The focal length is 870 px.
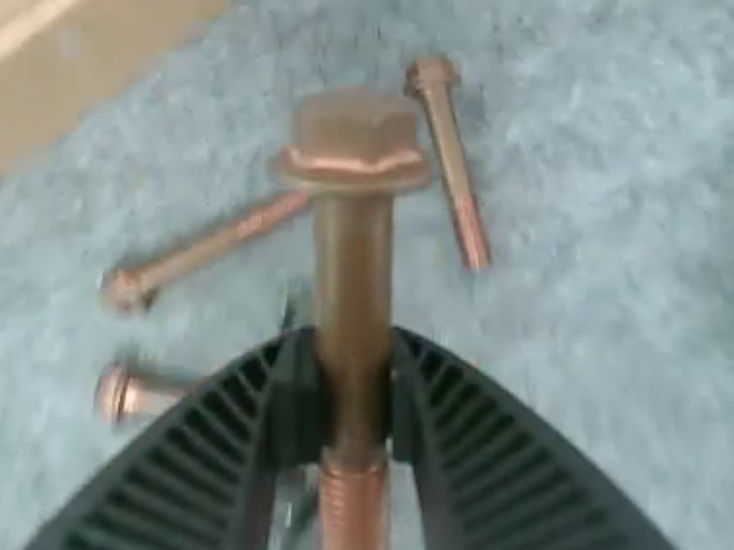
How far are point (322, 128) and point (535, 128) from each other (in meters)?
0.223

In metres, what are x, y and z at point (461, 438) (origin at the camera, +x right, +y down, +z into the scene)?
(0.011, 0.019, 0.103)

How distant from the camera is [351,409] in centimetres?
12.0

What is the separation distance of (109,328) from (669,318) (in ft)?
0.632

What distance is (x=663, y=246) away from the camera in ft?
1.003

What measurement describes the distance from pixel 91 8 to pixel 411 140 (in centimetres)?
17.8

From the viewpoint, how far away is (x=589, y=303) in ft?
0.998

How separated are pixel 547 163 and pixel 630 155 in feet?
0.099

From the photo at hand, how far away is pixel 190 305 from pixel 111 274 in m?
0.029

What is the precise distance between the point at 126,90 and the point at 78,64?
4.1cm

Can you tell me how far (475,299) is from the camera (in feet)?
0.998

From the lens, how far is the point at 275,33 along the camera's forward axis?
312 millimetres

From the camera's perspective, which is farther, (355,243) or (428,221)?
(428,221)

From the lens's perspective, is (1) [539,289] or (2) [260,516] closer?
(2) [260,516]

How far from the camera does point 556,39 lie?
311 mm

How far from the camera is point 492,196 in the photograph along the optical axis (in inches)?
12.08

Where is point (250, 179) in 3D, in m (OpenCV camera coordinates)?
(-0.041, -0.034, 0.307)

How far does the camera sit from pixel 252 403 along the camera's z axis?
11.1 centimetres

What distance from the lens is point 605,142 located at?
12.14 inches

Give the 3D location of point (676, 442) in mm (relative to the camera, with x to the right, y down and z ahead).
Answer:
(106, 57, 301)

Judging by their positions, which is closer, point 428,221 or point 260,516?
point 260,516
